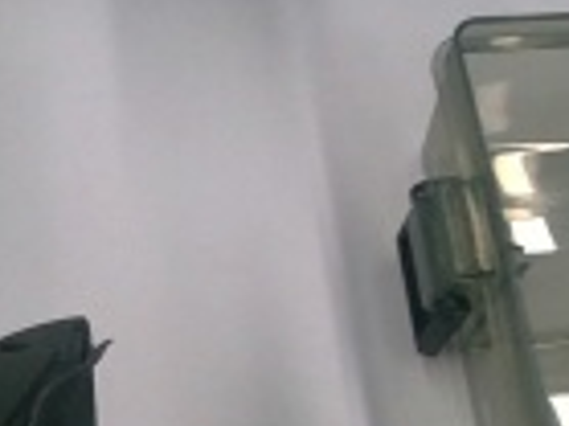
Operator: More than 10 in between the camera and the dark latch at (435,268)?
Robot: no
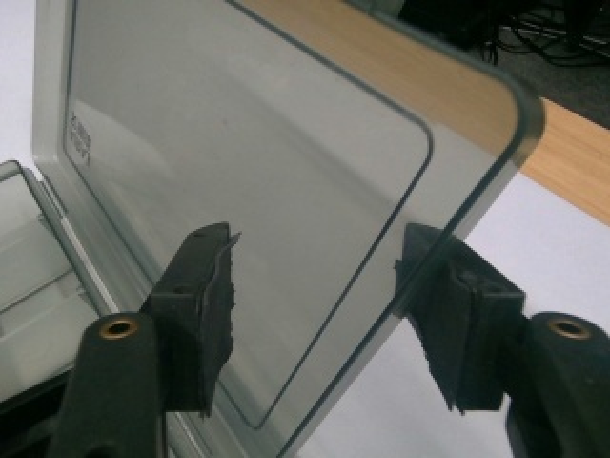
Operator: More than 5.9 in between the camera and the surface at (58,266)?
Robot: yes
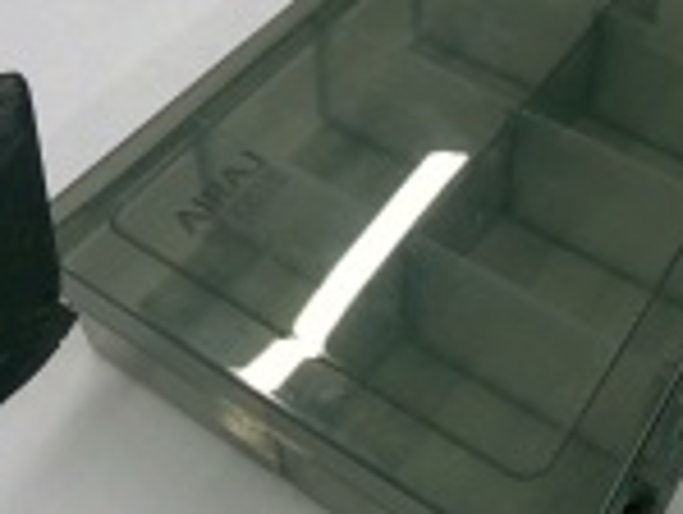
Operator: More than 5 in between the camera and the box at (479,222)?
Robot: yes
